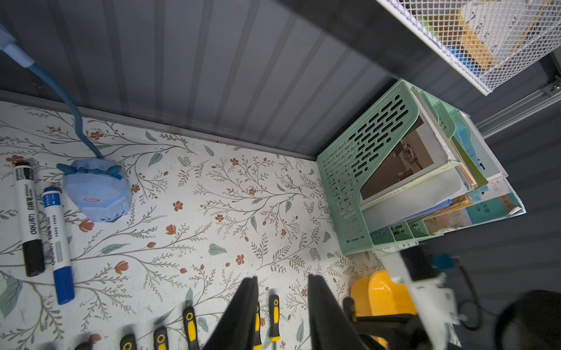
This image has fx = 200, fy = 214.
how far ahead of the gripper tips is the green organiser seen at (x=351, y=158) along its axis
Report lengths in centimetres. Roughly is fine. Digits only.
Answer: 37
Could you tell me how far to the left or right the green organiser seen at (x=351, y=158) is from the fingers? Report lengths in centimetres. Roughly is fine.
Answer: 17 to the right
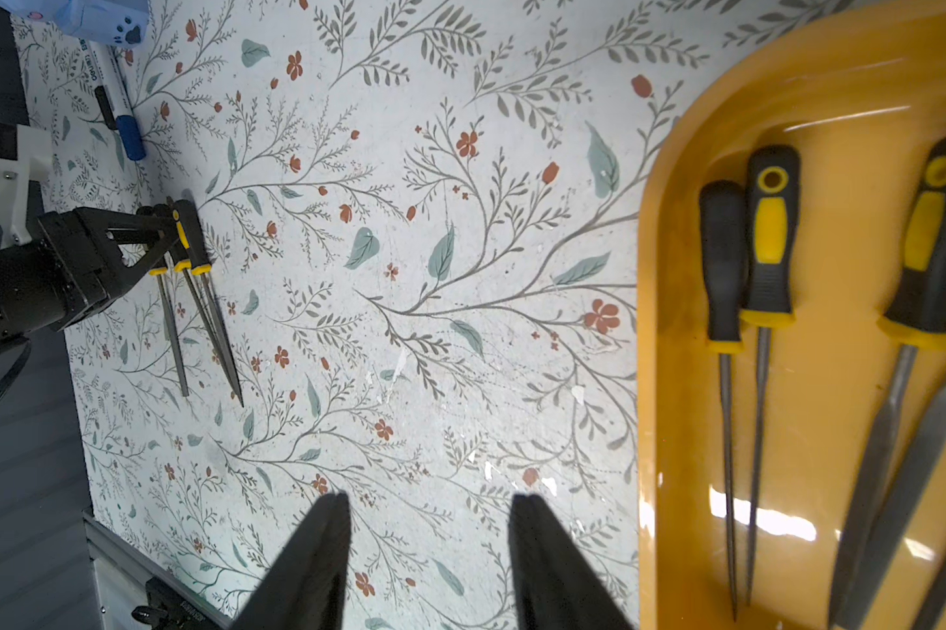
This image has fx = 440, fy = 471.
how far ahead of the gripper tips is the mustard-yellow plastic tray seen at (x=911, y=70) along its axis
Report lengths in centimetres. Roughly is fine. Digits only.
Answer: 8
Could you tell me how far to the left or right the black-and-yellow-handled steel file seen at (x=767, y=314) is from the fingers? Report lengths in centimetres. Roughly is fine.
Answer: 12 to the right
